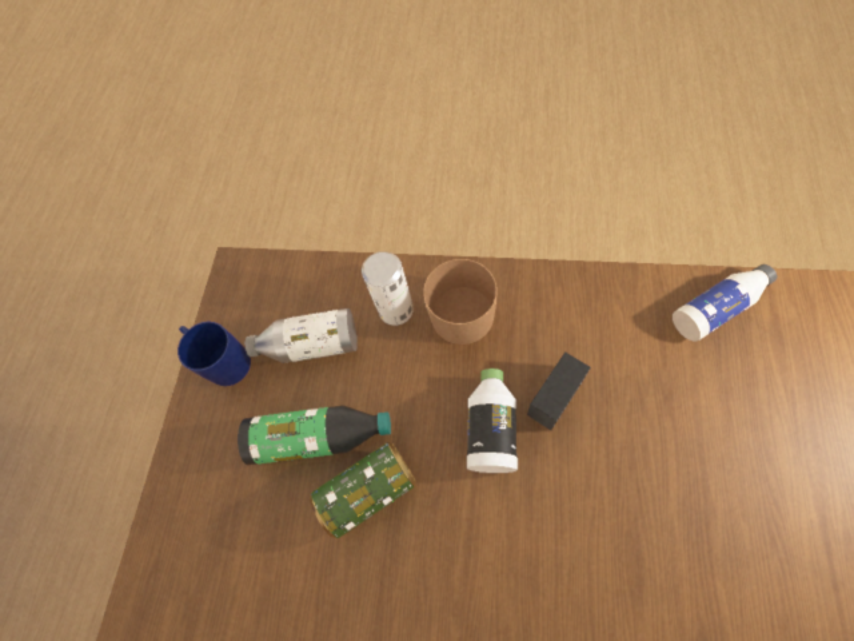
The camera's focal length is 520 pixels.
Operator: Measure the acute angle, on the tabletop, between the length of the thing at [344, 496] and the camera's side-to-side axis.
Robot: 32°.
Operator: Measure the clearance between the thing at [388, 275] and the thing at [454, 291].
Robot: 2.5 centimeters.
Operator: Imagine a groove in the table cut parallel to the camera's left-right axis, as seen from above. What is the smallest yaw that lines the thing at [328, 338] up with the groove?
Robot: 8°.
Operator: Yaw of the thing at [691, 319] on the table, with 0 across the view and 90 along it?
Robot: 31°.
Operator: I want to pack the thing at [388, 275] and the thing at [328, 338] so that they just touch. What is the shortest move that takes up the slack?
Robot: 3.9 centimeters.
